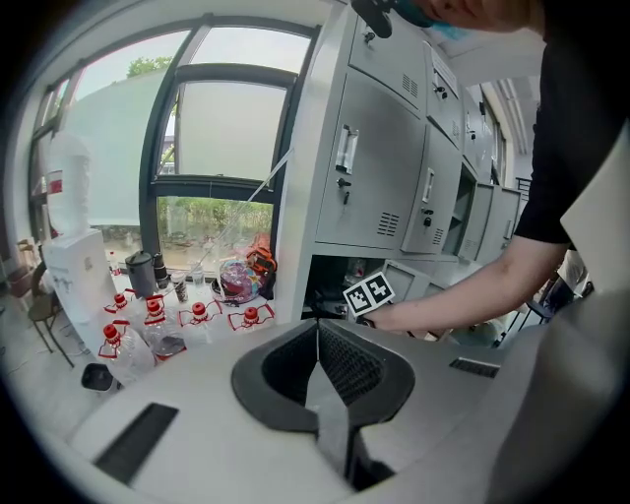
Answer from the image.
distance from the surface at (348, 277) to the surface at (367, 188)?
Just about 12.7 inches.
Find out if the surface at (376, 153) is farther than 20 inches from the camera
no
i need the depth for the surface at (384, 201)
Close to 14.4 inches.
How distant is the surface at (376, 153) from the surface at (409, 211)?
About 8.0 inches, straight-line.
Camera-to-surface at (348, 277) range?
I'd say 21.3 inches.
